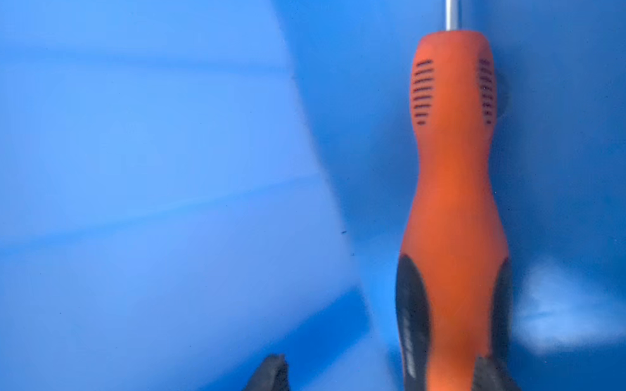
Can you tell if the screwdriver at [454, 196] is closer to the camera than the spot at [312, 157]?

yes

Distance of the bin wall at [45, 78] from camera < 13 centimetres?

yes

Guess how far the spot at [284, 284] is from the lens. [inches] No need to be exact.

5 inches

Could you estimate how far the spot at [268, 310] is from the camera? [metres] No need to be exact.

0.13 metres

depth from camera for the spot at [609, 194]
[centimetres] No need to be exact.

10 centimetres

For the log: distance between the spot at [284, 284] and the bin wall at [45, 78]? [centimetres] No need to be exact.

8 centimetres

